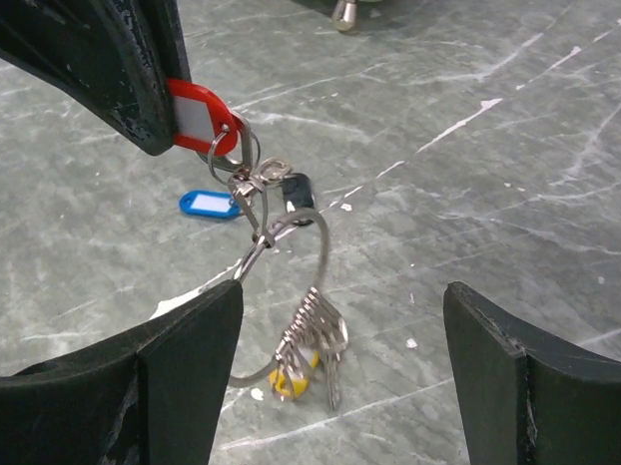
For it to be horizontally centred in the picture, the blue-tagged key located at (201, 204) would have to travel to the right.
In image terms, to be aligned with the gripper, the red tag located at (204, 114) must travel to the right.
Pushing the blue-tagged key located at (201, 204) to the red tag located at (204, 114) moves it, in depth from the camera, closer
